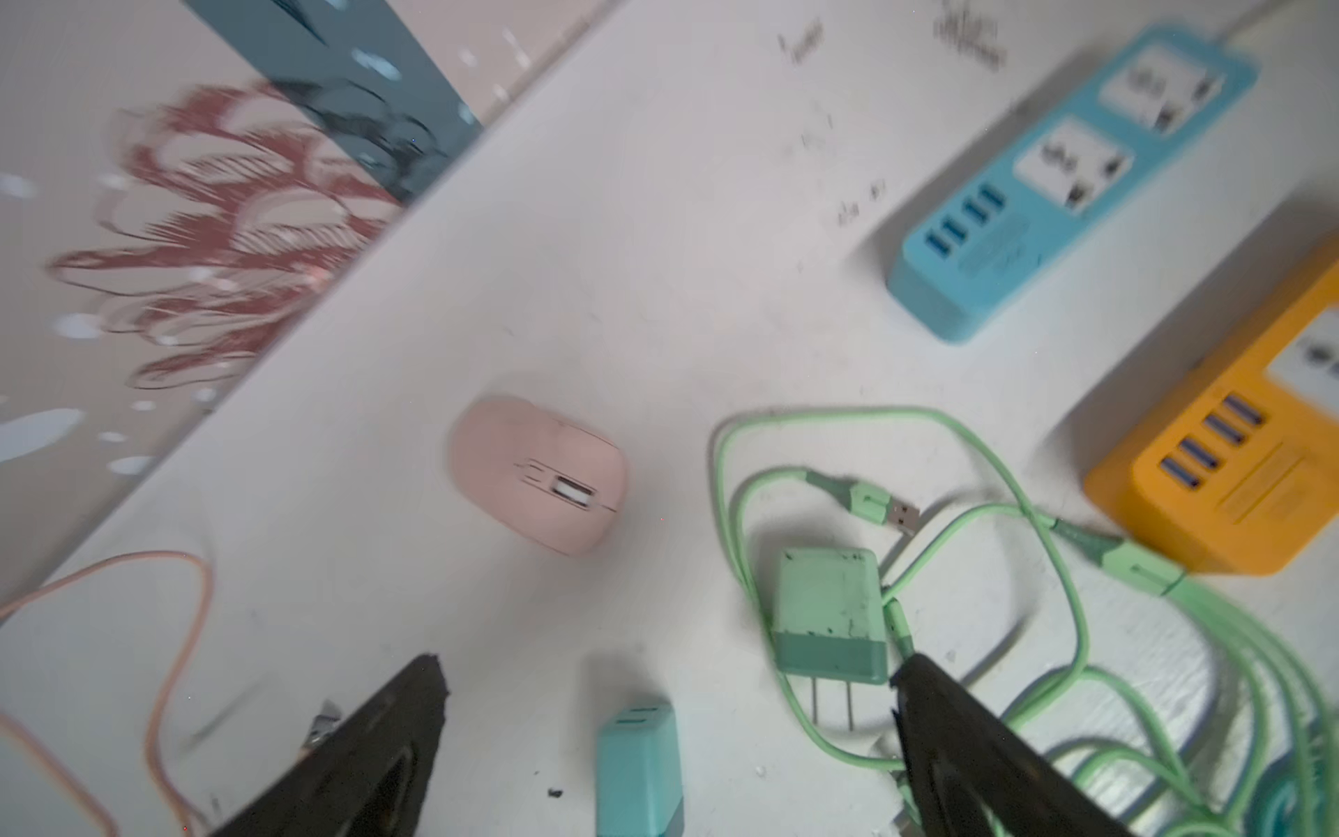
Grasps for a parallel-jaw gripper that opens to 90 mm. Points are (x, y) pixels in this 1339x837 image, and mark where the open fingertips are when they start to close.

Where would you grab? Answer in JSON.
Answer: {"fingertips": [[504, 542], [567, 402]]}

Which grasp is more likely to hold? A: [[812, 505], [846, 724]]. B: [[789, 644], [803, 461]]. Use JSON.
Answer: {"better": "A", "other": "finger_hits_object"}

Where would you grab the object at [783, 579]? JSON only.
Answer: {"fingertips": [[748, 605], [904, 611]]}

